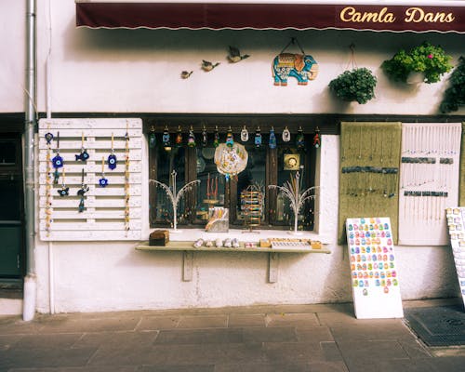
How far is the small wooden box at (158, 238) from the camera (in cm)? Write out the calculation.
Edge pixels: (148, 237), (169, 237)
Actual size ≈ 30.1 cm
Apparent size = 169 − 148 = 21 px
Focal length ≈ 370 px
Distance from the camera = focal length × actual size ÷ apparent size = 370 × 30.1 ÷ 21 = 530.3 cm
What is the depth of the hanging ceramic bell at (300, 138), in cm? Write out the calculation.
Edge pixels: (300, 126), (300, 148)
Actual size ≈ 35.5 cm
Apparent size = 148 − 126 = 22 px
Distance from the camera = focal length × actual size ÷ apparent size = 370 × 35.5 ÷ 22 = 597.0 cm
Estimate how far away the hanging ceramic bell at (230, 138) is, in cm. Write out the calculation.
Edge pixels: (230, 126), (227, 146)
Actual size ≈ 31.4 cm
Apparent size = √((230 − 227)² + (146 − 126)²) = 20 px
Distance from the camera = focal length × actual size ÷ apparent size = 370 × 31.4 ÷ 20 = 580.9 cm
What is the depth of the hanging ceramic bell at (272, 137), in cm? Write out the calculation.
Edge pixels: (272, 127), (272, 148)
Actual size ≈ 33.4 cm
Apparent size = 148 − 127 = 21 px
Distance from the camera = focal length × actual size ÷ apparent size = 370 × 33.4 ÷ 21 = 588.5 cm
